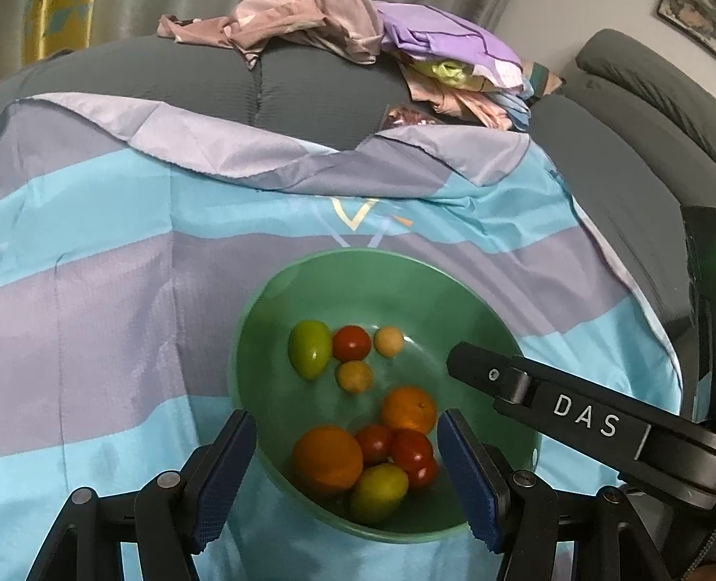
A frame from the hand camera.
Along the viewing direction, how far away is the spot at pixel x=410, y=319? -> 28.6 centimeters
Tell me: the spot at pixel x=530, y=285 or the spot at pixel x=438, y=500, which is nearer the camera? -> the spot at pixel x=438, y=500
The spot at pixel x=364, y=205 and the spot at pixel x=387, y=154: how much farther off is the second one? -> 6.8 centimeters
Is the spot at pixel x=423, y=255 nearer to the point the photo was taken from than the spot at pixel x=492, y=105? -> yep
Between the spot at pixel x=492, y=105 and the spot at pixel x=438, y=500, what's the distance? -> 67.4 centimeters
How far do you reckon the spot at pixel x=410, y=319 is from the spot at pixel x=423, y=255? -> 14.3 centimeters
